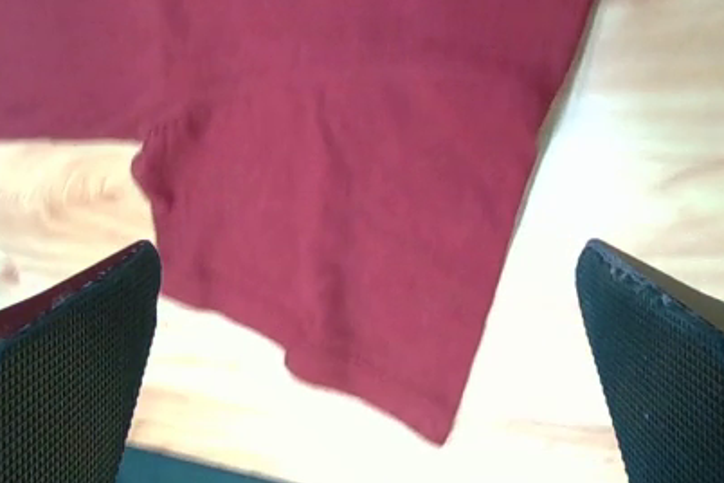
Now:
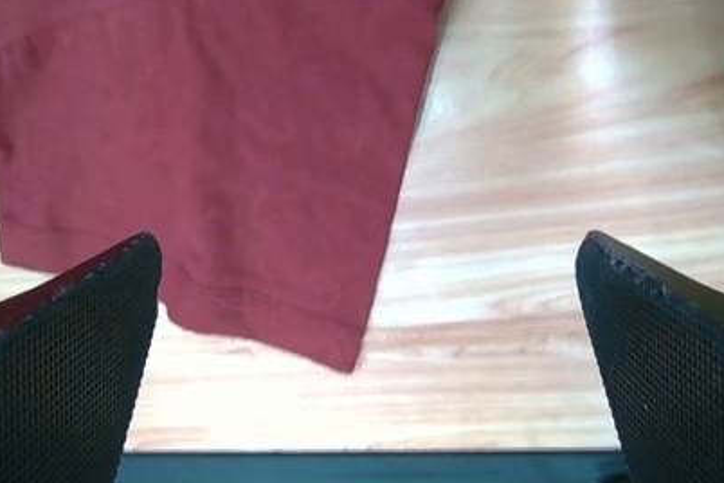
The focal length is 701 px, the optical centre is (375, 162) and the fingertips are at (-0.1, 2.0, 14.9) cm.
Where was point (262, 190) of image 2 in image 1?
[372, 266]
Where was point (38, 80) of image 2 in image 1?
[197, 147]
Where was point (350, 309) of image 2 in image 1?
[445, 386]
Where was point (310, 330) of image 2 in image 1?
[407, 400]
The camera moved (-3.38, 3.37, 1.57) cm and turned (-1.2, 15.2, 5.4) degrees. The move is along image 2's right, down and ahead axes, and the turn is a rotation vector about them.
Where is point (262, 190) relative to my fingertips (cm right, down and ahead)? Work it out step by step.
Match in image 1: (372, 266)
Lens distortion: small
Corrected for the turn = (372, 266) rotated by (1.2, -15.2, -5.4) degrees = (192, 263)
Disparity in y = 263 - 190 = 73 px
Pixels from centre = 263 - 162 = 101 px
Depth = (focal length * move down - pixels from centre * move ahead) / disparity = (701 * 3.37 - 101 * 1.57) / 73 = (2362.37 - 158.57) / 73 = 2203.8 / 73 = 30.2 cm
Right of the camera = (x - centre x) * depth / focal length = (262 - 375) * 30.2 / 701 = -4.9 cm
Down from the camera = (y - centre y) * depth / focal length = (190 - 162) * 30.2 / 701 = 1.2 cm
Offset = (right, down, depth) - fingertips = (-4.9, 1.2, 30.2) - (-0.1, 2.0, 14.9) = (-4.8, -0.8, 15.3) cm
If I closed now, would that point be between the fingertips? no
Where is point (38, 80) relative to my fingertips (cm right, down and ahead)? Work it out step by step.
Match in image 1: (197, 147)
Lens distortion: small
Corrected for the turn = (197, 147) rotated by (1.2, -15.2, -5.4) degrees = (-22, 158)
Disparity in y = 158 - 80 = 78 px
Pixels from centre = 158 - 162 = -4 px
Depth = (focal length * move down - pixels from centre * move ahead) / disparity = (701 * 3.37 - (-4) * 1.57) / 78 = (2362.37 - (-6.28)) / 78 = 2368.65 / 78 = 30.4 cm
Right of the camera ~ -14.8 cm
Down from the camera ~ -3.6 cm
Offset = (right, down, depth) - fingertips = (-14.8, -3.6, 30.4) - (-0.1, 2.0, 14.9) = (-14.7, -5.6, 15.5) cm
If I closed now, would that point be between the fingertips? no
